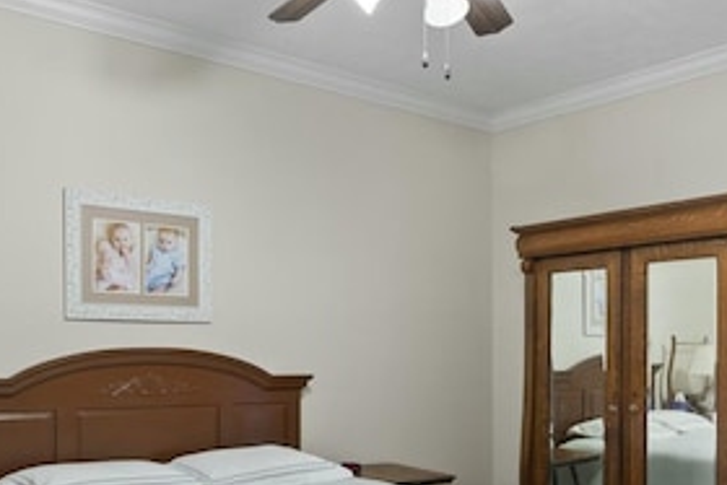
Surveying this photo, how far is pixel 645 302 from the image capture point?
379cm

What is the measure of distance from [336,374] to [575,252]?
1.34m

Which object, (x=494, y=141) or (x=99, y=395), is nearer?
(x=99, y=395)

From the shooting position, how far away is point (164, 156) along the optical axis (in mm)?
3914

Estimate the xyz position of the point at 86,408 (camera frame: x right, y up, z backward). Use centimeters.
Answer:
(-114, -69, -348)

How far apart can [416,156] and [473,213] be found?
0.53m

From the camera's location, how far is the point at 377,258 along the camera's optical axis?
461cm

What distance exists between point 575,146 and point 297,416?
2.13 metres

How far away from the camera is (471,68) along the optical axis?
4425mm

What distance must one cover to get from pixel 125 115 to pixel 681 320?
2558mm

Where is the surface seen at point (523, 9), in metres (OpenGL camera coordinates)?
(0.67, 0.95, -3.70)

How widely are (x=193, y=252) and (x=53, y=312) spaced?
2.25 feet

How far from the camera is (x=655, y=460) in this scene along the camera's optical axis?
3701 mm

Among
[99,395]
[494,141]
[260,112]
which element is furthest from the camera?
[494,141]

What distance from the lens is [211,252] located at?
3981 millimetres

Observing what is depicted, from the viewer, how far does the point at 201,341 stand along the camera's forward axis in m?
3.90

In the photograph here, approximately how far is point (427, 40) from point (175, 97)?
45.9 inches

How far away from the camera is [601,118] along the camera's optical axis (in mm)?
4666

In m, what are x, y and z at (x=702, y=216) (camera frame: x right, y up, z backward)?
(1.42, 0.10, -3.59)

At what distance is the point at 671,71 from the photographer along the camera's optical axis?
4303mm

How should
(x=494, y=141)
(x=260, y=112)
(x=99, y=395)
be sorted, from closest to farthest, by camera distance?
1. (x=99, y=395)
2. (x=260, y=112)
3. (x=494, y=141)

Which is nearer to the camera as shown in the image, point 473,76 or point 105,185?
point 105,185
